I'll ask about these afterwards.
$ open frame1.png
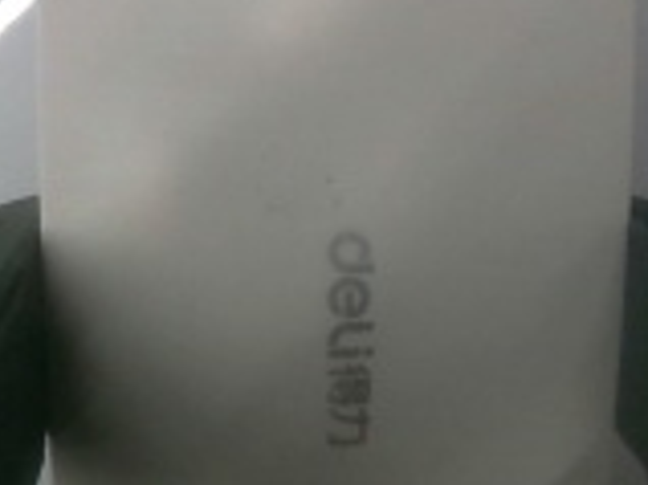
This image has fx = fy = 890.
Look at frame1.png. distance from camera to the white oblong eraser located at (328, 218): 93 mm
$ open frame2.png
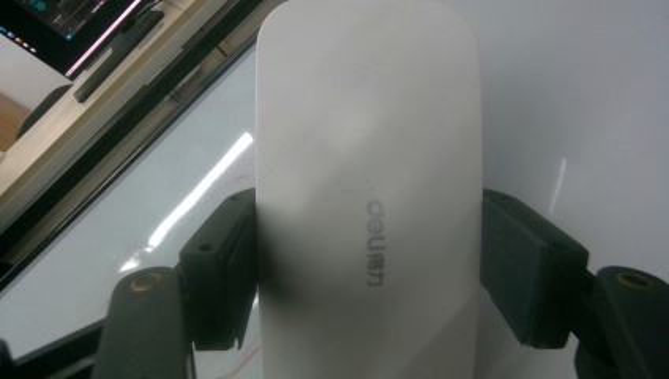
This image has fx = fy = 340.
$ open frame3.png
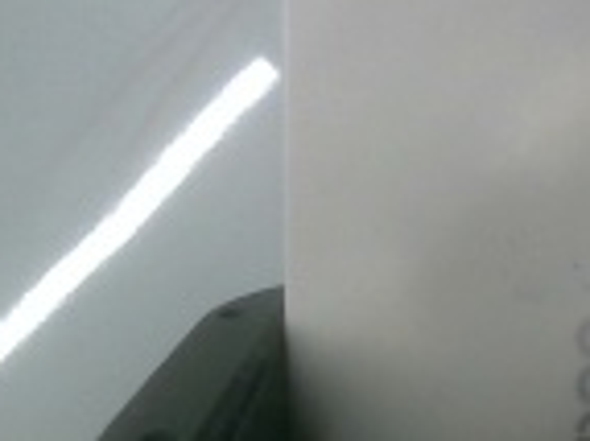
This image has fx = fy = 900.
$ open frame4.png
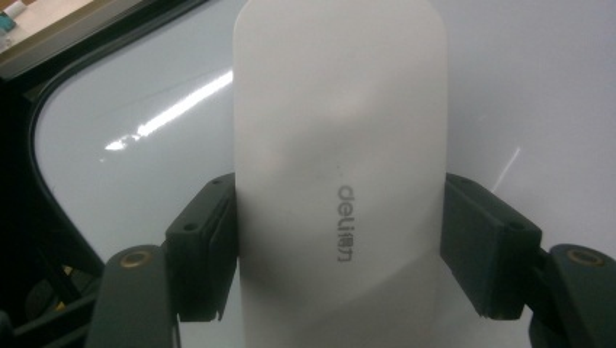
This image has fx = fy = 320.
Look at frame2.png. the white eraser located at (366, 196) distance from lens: 92 mm
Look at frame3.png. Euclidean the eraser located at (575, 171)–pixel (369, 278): 23 mm
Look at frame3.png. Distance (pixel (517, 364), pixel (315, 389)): 21 mm
